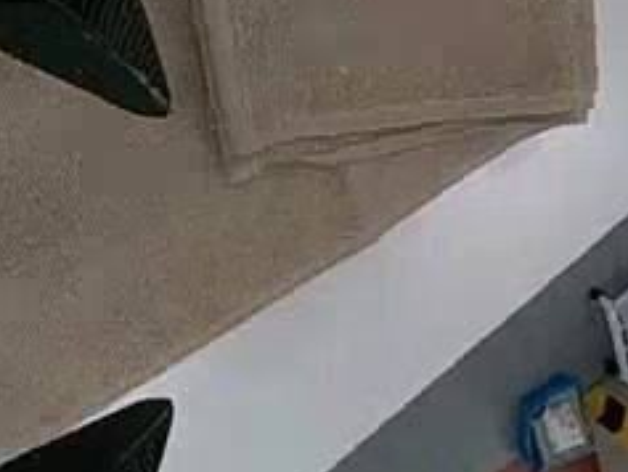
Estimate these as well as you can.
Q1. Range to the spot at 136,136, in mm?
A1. ~258 millimeters.

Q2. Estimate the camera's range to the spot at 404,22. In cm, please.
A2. ~27.7 centimeters.

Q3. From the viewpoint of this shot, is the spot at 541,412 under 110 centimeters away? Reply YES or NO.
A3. NO.

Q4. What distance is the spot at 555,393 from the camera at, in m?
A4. ~1.736 meters.

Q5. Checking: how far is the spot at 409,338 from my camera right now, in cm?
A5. ~37.2 centimeters.

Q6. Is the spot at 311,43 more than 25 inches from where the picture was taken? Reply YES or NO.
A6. NO.

